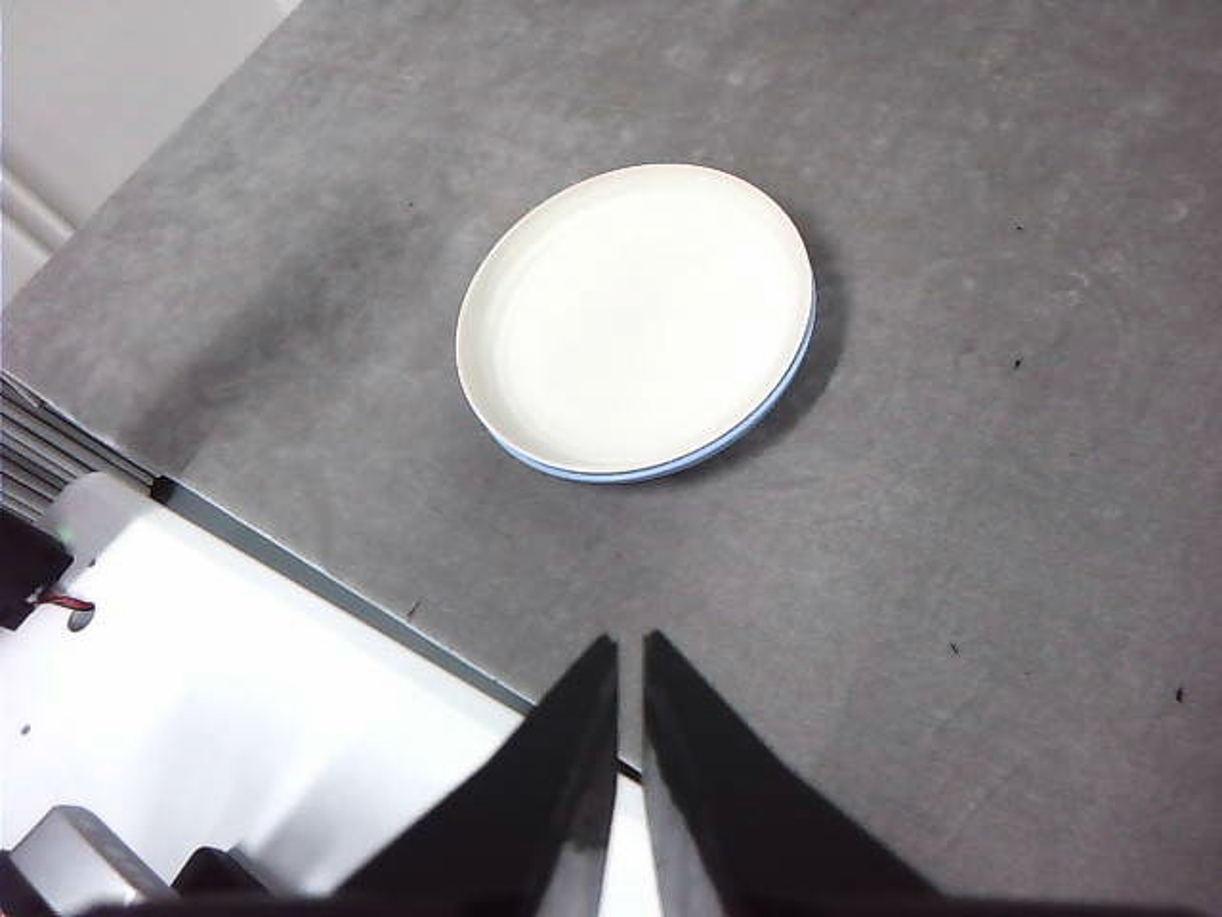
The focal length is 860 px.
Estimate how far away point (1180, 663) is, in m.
0.34
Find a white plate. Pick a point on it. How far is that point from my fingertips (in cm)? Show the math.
Where the fingertips would meet: pixel (633, 662), depth ≈ 12.3 cm
White plate: pixel (638, 319), depth ≈ 49.9 cm
Forward = object depth - fingertip depth = 49.9 - 12.3 = 37.6 cm
Right of the fingertips ≈ 0.6 cm
Down from the fingertips ≈ -10.8 cm
Total distance = √(forward² + right² + down²) = √(37.6² + 0.6² + (-10.8)²) = 39.1 cm
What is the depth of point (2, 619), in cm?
51.6
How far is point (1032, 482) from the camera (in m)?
0.39
